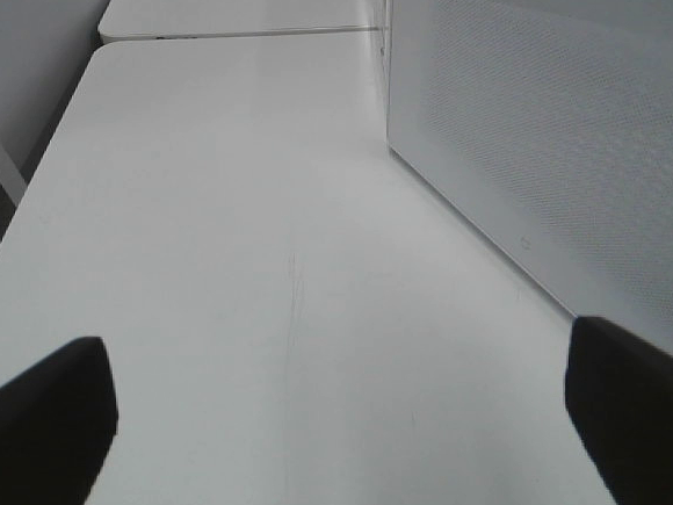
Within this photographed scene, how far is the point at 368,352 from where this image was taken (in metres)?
0.41

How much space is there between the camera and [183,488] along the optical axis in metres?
0.36

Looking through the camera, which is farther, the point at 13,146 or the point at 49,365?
the point at 13,146

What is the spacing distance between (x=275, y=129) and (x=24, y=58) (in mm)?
282

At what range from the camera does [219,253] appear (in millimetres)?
480

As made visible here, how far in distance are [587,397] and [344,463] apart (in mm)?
274

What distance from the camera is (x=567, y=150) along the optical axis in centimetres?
34.6

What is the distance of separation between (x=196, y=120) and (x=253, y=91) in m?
0.07

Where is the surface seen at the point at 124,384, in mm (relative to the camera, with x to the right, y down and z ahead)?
(-148, 92, 409)

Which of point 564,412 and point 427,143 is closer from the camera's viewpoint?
point 564,412

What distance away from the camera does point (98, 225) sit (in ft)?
1.67

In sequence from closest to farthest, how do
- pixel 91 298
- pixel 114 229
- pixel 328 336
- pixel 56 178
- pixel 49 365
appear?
1. pixel 49 365
2. pixel 328 336
3. pixel 91 298
4. pixel 114 229
5. pixel 56 178

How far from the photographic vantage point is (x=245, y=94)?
0.62 m

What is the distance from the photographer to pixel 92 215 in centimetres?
51.8

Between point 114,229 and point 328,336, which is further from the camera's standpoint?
point 114,229

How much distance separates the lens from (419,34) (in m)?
0.42

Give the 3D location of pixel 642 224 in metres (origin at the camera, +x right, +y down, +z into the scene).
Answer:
(0.172, -0.016, 0.323)

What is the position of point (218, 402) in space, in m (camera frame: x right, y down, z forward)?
(-0.080, 0.101, 0.396)

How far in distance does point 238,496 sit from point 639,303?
0.27m

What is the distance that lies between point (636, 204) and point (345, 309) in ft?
0.69

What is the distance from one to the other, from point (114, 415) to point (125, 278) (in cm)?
36.7

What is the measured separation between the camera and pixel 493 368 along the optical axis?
1.306ft

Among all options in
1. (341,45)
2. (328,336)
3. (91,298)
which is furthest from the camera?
(341,45)
